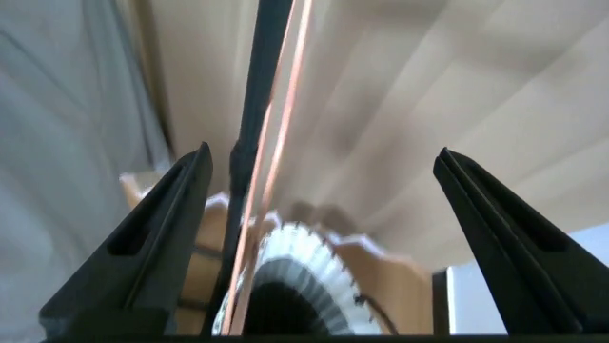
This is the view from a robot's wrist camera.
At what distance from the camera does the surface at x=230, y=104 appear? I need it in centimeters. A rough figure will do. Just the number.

66

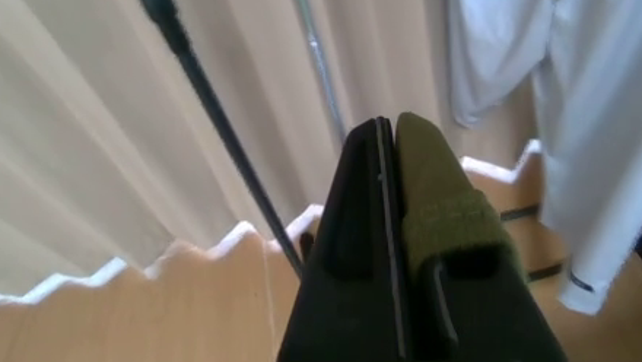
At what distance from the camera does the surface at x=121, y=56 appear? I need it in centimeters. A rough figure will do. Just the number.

85

